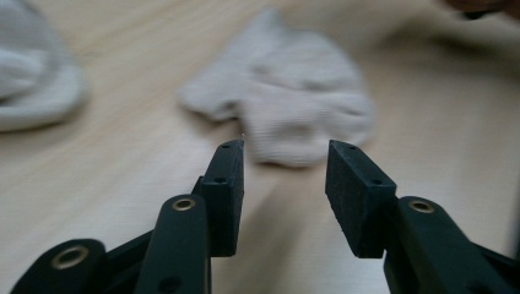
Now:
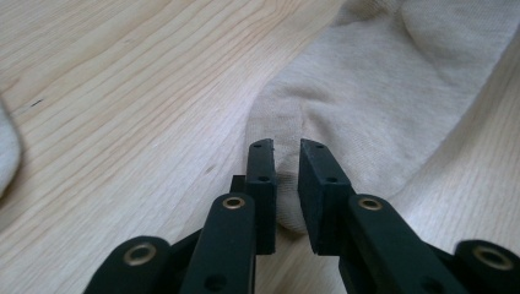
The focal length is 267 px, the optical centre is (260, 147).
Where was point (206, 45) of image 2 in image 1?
[226, 27]
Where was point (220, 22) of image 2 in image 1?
[237, 12]
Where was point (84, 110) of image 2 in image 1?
[128, 62]
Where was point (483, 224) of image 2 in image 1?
[427, 161]
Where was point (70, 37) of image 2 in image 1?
[116, 10]
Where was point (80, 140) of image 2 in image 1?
[126, 82]
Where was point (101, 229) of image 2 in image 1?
[143, 142]
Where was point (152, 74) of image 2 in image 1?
[183, 42]
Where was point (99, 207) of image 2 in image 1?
[142, 127]
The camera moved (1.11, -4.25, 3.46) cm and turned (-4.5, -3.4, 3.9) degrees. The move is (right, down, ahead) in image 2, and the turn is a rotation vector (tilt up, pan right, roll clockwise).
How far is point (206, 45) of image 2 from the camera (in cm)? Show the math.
Same point in image 1: (226, 27)
Lens distortion: small
Without the rotation = (226, 27) rotated by (4.5, 3.4, -3.9) degrees = (232, 4)
Shift in y = 4 - 45 = -41 px
Pixels from centre = 4 - 147 = -143 px
Depth = (focal length * move down - pixels from centre * move ahead) / shift = (267 * (-4.25) - (-143) * 3.46) / (-41) = (-1134.75 - (-494.78)) / (-41) = -639.97 / (-41) = 15.6 cm
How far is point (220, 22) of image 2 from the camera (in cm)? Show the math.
Same point in image 1: (237, 12)
Lens distortion: small
Without the rotation = (237, 12) rotated by (4.5, 3.4, -3.9) degrees = (242, -13)
Shift in y = -13 - 22 = -35 px
Pixels from centre = -13 - 147 = -160 px
Depth = (focal length * move down - pixels from centre * move ahead) / shift = (267 * (-4.25) - (-160) * 3.46) / (-35) = (-1134.75 - (-553.6)) / (-35) = -581.15 / (-35) = 16.6 cm
